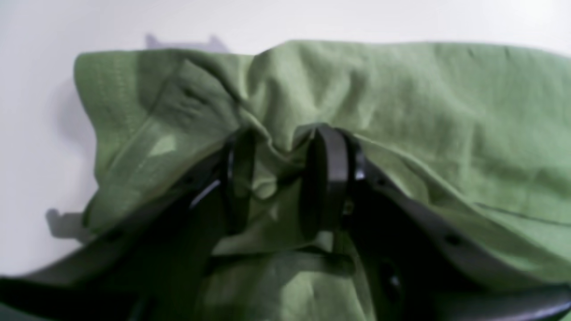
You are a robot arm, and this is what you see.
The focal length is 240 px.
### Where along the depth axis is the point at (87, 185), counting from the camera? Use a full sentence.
The point at (87, 185) sits 10.7 cm from the camera.

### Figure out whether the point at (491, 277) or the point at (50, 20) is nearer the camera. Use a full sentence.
In the comparison between the point at (50, 20) and the point at (491, 277), the closer to the camera is the point at (491, 277).

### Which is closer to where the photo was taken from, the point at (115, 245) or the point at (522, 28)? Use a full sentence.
Of the point at (115, 245) and the point at (522, 28), the shallower in depth is the point at (115, 245).

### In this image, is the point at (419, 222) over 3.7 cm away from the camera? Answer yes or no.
Yes

